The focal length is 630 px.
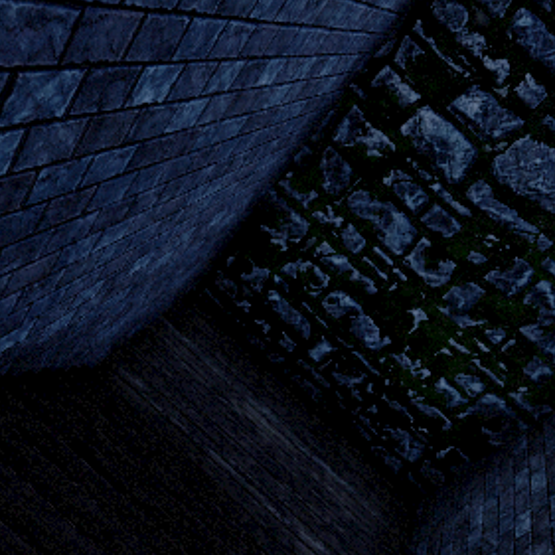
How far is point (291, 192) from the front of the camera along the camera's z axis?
755 cm

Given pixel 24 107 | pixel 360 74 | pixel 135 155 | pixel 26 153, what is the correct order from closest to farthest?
pixel 24 107
pixel 26 153
pixel 135 155
pixel 360 74

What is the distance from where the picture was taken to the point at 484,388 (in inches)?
296

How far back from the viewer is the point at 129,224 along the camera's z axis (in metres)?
3.63

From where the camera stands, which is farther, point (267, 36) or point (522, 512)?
point (522, 512)

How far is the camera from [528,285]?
23.4 ft

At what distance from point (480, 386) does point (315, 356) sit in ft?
6.29

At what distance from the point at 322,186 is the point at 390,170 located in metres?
0.71

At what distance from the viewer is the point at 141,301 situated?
5.66 metres

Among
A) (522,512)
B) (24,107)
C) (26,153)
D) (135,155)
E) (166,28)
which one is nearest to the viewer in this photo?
(24,107)

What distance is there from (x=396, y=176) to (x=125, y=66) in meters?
5.21

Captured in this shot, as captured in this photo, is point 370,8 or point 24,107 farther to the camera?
point 370,8

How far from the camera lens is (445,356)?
297 inches

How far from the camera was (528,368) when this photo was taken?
734cm

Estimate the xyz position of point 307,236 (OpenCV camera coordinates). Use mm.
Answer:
(287, -396, 7628)

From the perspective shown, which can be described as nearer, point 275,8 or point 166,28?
point 166,28

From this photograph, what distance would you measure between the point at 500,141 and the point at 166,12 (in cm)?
519

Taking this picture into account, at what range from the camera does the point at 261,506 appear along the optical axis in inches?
239

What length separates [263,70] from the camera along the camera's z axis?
3.85m

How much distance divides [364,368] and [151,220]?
14.8 feet

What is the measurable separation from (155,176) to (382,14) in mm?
3120

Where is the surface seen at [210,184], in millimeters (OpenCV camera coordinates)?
(-509, -615, 4731)

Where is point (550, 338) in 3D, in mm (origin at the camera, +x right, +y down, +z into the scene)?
(2824, 736, 7200)
